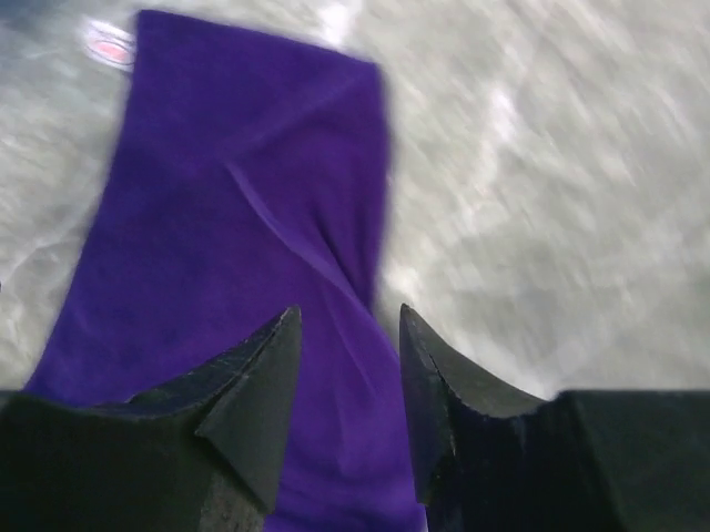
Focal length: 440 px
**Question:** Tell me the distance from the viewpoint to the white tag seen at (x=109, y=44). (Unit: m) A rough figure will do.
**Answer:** 0.29

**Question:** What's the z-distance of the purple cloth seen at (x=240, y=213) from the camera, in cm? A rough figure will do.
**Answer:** 28

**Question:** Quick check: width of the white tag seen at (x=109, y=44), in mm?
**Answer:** 25

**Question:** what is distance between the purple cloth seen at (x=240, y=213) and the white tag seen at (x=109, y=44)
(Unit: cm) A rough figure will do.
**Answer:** 15

